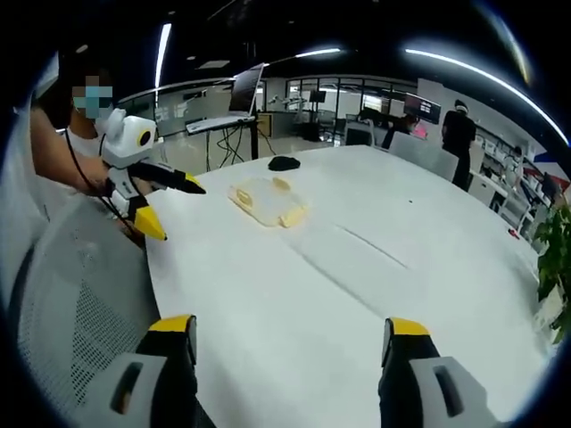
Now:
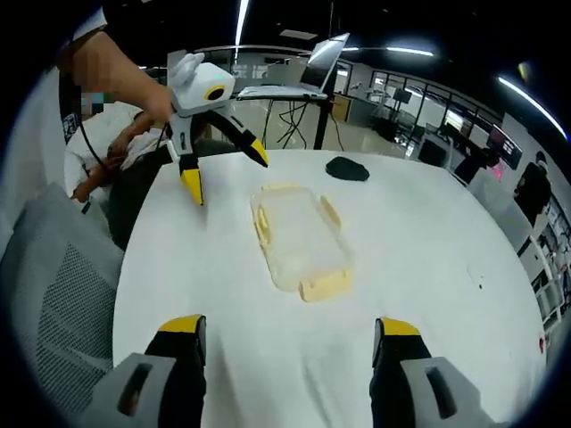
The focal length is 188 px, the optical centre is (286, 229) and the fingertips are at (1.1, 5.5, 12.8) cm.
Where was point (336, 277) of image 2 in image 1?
[298, 209]
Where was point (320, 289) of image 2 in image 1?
[291, 217]
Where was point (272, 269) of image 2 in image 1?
[258, 217]
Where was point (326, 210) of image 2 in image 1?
[277, 185]
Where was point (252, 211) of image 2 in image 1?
[231, 199]
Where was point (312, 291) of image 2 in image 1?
[287, 219]
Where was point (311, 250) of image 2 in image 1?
[277, 205]
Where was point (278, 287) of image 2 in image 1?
[264, 225]
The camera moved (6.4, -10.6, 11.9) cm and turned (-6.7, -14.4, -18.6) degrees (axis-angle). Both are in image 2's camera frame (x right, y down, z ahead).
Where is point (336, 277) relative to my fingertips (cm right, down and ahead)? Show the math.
Same point in image 1: (298, 209)
Lens distortion: small
With the camera's turn undone = (298, 209) rotated by (6.7, 14.4, 18.6) degrees = (357, 198)
Shift in y = 198 - 277 = -79 px
Pixels from centre = 198 - 229 = -31 px
Depth = (focal length * move down - pixels from centre * move ahead) / shift = (188 * (-10.6) - (-31) * 11.9) / (-79) = (-1992.8 - (-368.9)) / (-79) = -1623.9 / (-79) = 20.6 cm
Right of the camera: about 5.7 cm
Down from the camera: about 5.5 cm
From the fingertips = (right, down, depth) - fingertips = (5.7, 5.5, 20.6) - (1.1, 5.5, 12.8) = (4.6, 0.0, 7.8) cm
Would closing now pinch that exact spot? no
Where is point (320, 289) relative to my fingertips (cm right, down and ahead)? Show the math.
Same point in image 1: (291, 217)
Lens distortion: small
With the camera's turn undone = (291, 217) rotated by (6.7, 14.4, 18.6) degrees = (347, 204)
Shift in y = 204 - 289 = -85 px
Pixels from centre = 204 - 229 = -25 px
Depth = (focal length * move down - pixels from centre * move ahead) / shift = (188 * (-10.6) - (-25) * 11.9) / (-85) = (-1992.8 - (-297.5)) / (-85) = -1695.3 / (-85) = 19.9 cm
Right of the camera: about 3.8 cm
Down from the camera: about 6.7 cm
From the fingertips = (right, down, depth) - fingertips = (3.8, 6.7, 19.9) - (1.1, 5.5, 12.8) = (2.7, 1.2, 7.1) cm
Would closing now pinch that exact spot? no
